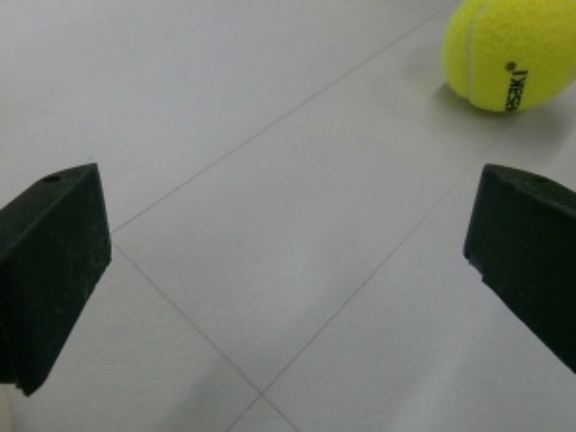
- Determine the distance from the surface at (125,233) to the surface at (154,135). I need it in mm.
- approx 63 mm
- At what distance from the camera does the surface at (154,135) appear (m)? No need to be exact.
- 0.21 m from the camera.
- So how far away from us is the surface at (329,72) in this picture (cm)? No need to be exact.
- 25 cm, roughly.
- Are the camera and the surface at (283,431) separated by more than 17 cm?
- No.
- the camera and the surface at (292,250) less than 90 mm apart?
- No.
